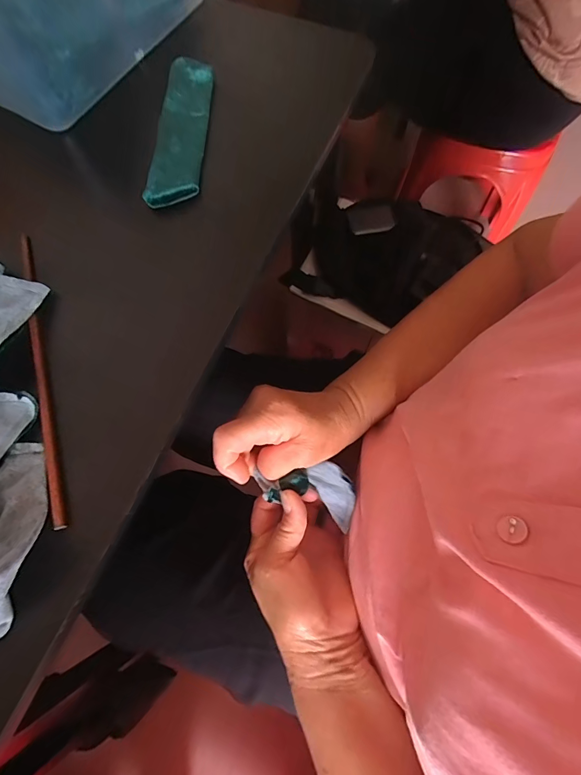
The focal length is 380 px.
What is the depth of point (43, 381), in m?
0.271
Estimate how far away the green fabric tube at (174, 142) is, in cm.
34.5
